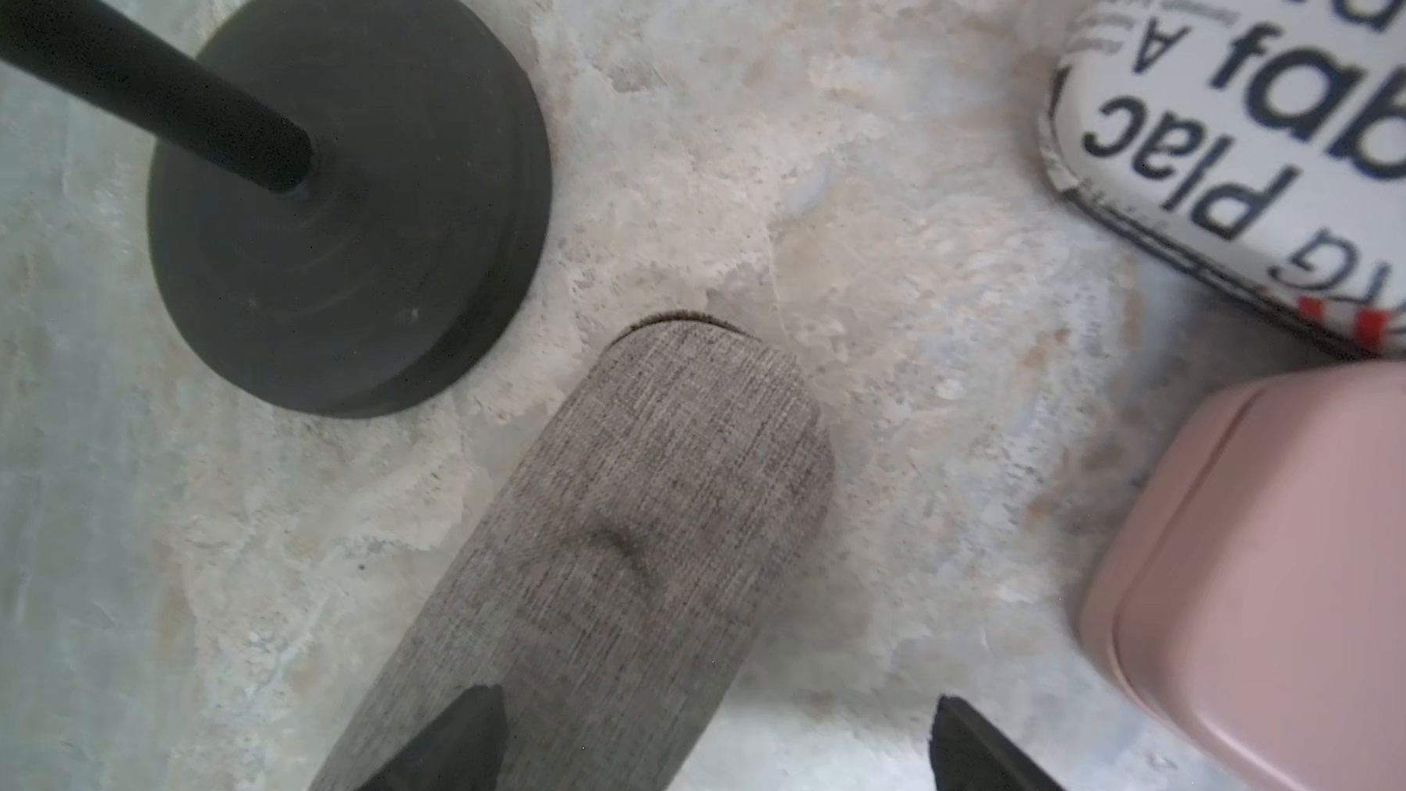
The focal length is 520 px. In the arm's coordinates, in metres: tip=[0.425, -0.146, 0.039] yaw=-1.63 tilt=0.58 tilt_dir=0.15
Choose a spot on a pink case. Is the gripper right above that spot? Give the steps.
Pink case: pixel (1286, 614)
Where the gripper would land: (738, 646)
Error right in the image ~ 0.090 m
Error up in the image ~ 0.018 m
Image right, in the arm's axes = (cos(yaw), sin(yaw)) = (cos(-1.63), sin(-1.63)) = (-0.059, -0.998)
Image up, in the arm's axes = (-sin(yaw), cos(yaw)) = (0.998, -0.059)
Move = error right * image right + error up * image up = 0.090 * (-0.059, -0.998) + 0.018 * (0.998, -0.059) = (0.013, -0.091) m
New position = tip + move = (0.425, -0.146) + (0.013, -0.091) = (0.438, -0.237) m
Distance to move = sqrt(0.013**2 + (-0.091)**2) = 0.092 m
Lined up (within 0.02 m)? 0.092 >= 0.02, so no
